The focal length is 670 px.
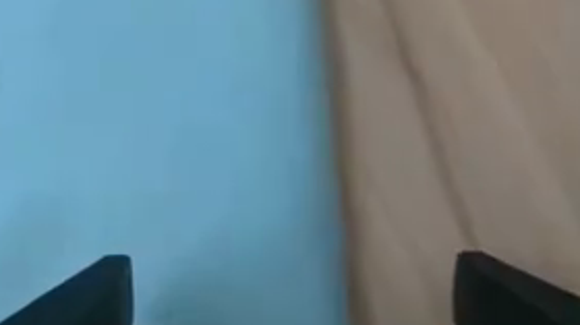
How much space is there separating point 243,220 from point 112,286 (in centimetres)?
4.5

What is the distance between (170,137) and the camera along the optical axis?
145mm

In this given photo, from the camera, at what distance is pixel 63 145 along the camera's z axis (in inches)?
6.10

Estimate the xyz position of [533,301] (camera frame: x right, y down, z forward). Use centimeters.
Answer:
(3.1, 1.8, 8.8)

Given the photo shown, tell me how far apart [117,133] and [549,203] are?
0.091 metres

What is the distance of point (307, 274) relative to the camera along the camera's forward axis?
0.126 metres

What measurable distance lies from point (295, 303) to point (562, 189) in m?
0.050

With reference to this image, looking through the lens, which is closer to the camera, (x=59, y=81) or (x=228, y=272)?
(x=228, y=272)

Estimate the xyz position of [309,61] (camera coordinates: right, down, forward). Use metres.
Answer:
(0.004, -0.021, 0.138)

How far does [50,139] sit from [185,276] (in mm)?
51

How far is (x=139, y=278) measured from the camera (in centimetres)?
13.7

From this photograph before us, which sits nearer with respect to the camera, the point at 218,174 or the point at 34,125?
the point at 218,174

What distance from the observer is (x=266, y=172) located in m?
0.134

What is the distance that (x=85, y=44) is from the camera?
0.528ft

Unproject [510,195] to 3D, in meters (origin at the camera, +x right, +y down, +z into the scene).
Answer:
(0.037, 0.006, 0.117)

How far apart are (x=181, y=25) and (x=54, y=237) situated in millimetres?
56

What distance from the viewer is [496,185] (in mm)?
118

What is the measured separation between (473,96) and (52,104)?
0.319 feet

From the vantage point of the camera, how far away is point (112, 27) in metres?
0.159

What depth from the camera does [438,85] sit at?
0.415ft
